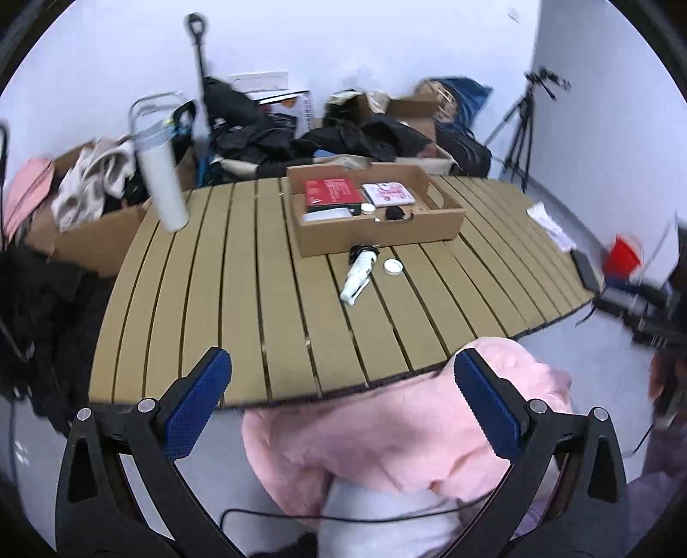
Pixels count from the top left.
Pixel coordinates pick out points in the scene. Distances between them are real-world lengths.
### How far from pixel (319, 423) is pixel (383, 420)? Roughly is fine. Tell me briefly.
Close to 8 cm.

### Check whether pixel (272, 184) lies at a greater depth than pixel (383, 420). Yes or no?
Yes.

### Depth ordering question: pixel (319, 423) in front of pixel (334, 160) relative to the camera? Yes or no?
Yes.

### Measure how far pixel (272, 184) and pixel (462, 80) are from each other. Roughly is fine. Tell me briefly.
101 cm

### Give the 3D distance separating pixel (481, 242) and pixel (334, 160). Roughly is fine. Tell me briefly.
Estimated: 45 cm.

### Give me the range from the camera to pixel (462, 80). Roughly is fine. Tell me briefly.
About 86 cm from the camera.

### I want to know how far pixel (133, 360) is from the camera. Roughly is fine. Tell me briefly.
Around 27 cm.

